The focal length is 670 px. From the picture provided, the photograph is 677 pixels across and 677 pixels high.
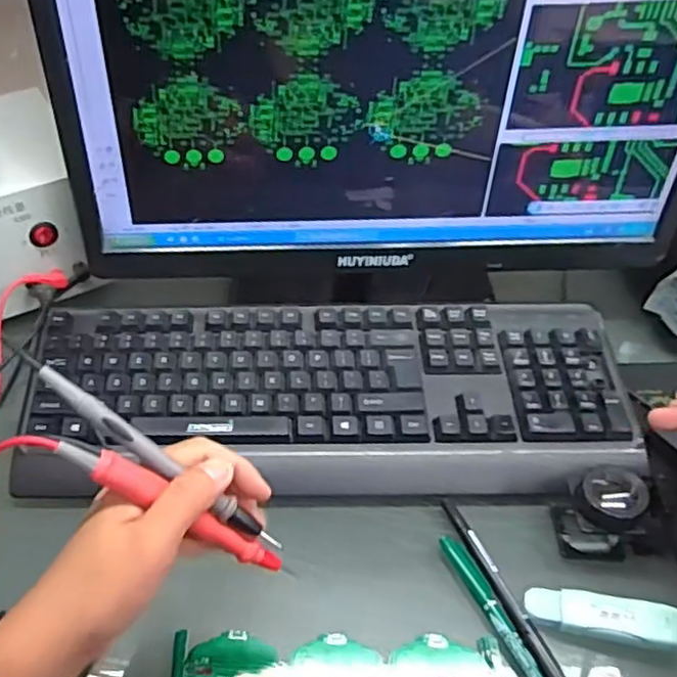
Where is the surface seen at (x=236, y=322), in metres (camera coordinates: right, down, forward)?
(-0.080, -0.011, 0.516)

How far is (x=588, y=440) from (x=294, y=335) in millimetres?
221

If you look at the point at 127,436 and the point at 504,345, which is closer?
the point at 127,436

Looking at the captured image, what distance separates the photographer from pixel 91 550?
27.2 centimetres

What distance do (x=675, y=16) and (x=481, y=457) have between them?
0.955 ft

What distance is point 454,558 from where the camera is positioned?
0.428 metres

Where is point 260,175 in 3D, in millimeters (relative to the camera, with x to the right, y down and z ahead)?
(-98, -195, 831)

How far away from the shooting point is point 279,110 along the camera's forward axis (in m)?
0.461

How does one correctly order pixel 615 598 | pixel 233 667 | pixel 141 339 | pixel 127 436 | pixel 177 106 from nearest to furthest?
pixel 127 436, pixel 233 667, pixel 615 598, pixel 177 106, pixel 141 339

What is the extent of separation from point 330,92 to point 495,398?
238 millimetres

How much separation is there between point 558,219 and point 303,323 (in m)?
0.202

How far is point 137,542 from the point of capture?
0.271 metres

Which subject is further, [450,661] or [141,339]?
[141,339]

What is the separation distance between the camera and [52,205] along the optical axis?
20.29 inches

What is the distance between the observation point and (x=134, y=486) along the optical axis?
0.938 feet

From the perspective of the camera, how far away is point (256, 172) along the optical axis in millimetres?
828

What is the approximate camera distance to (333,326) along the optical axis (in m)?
0.522

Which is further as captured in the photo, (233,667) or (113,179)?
(113,179)

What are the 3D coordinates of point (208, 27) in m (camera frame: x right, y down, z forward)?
(-0.082, -0.190, 0.428)

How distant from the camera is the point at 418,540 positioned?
43.8 cm

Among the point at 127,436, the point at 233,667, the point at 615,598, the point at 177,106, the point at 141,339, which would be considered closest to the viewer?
the point at 127,436

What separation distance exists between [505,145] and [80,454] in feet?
1.184

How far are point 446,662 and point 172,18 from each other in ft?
1.367
